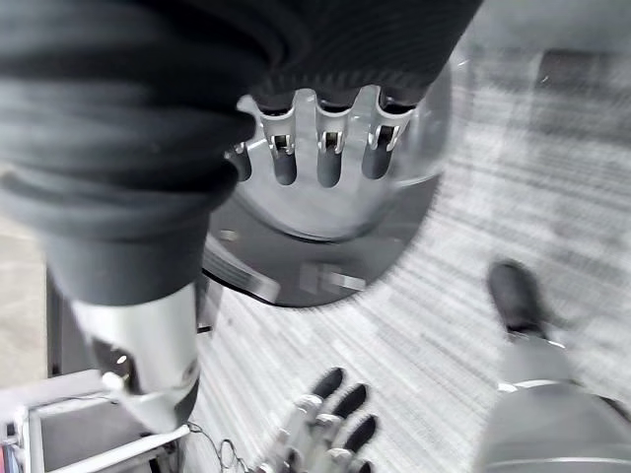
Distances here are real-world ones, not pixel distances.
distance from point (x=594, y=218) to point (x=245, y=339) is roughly 1.12 m
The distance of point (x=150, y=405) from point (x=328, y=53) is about 0.12 m.
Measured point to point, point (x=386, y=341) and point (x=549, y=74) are 0.61 m apart.
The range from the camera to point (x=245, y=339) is 1.27 m.
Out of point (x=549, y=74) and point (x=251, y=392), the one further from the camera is point (x=251, y=392).
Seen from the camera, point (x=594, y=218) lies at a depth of 0.50 m.
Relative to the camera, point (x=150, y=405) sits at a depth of 0.11 m.
